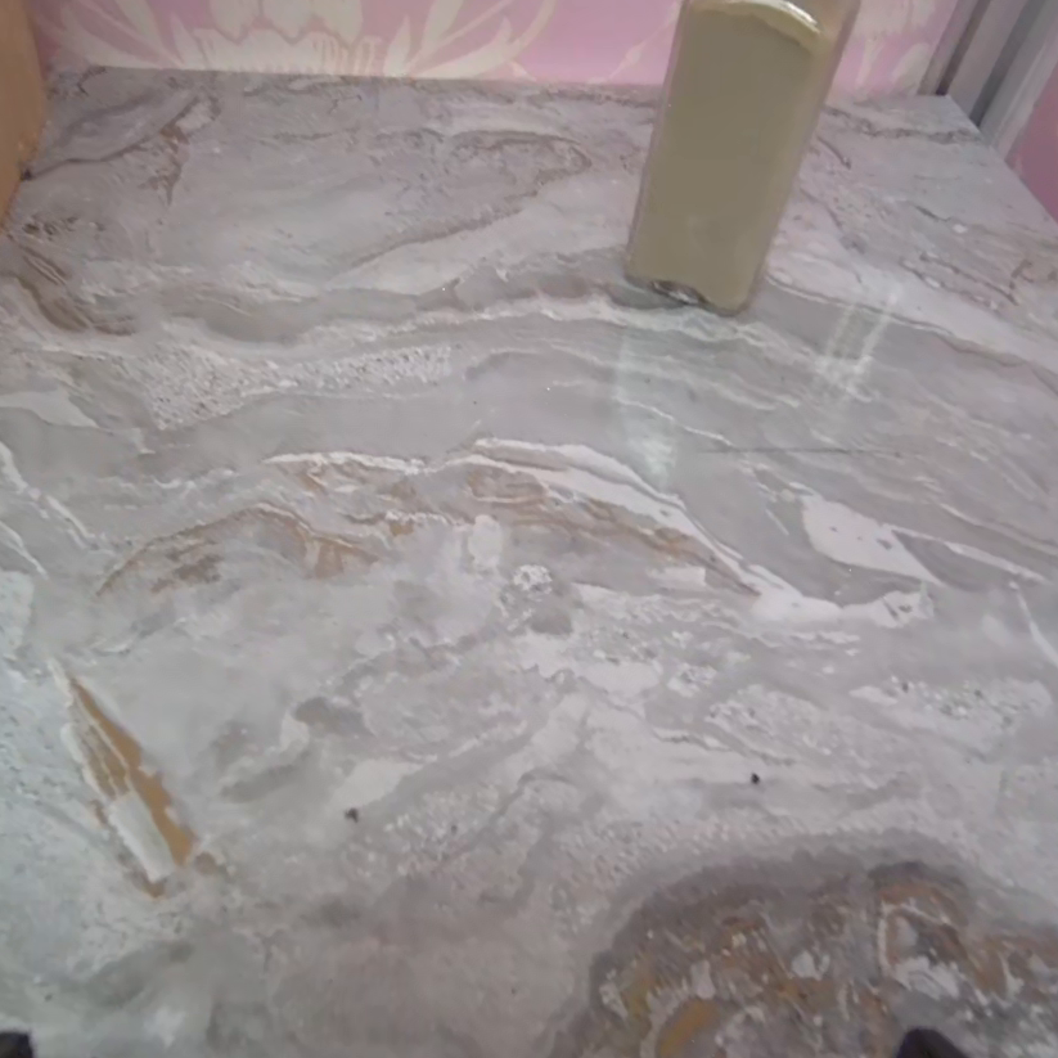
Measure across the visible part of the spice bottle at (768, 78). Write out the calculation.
Physical span ≈ 4.4 cm
Endpoints: (671, 47), (828, 98)
Span in pixels = √((828 − 671)² + (98 − 47)²) = 165 px
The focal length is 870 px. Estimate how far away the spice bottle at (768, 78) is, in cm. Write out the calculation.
Distance from the camera = focal length × physical span / span in pixels = 870 × 4.4 / 165 = 23.2 cm
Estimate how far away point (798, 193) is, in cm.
33.9
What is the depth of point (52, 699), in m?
0.189
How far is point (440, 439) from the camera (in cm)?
24.6
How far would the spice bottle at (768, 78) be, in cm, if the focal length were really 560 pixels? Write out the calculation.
Distance from the camera = focal length × physical span / span in pixels = 560 × 4.4 / 165 = 14.9 cm
